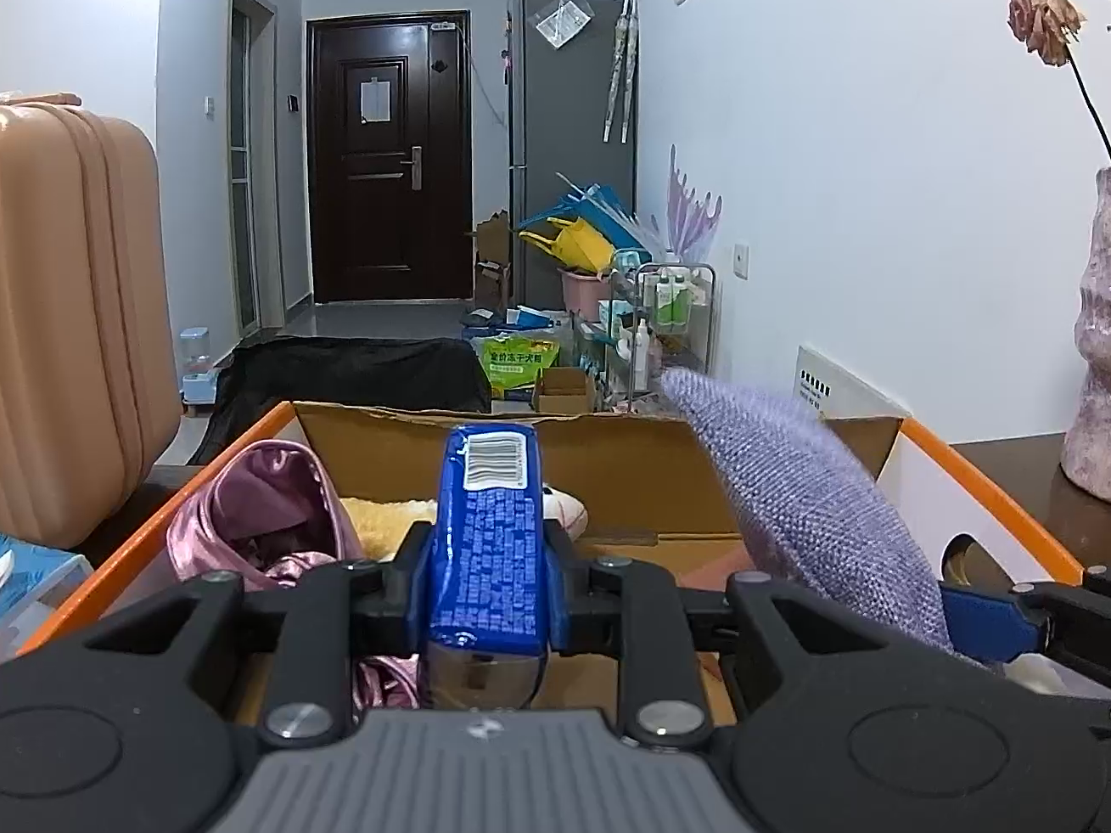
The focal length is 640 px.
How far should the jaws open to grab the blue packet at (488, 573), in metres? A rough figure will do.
0.02 metres
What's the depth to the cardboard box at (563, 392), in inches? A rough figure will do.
The camera is 81 inches from the cardboard box at (563, 392).
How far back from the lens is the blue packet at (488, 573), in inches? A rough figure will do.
The camera is 5 inches from the blue packet at (488, 573).
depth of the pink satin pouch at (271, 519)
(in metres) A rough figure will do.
Looks like 0.19 metres.
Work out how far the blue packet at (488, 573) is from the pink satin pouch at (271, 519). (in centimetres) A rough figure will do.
Estimated: 9 centimetres.
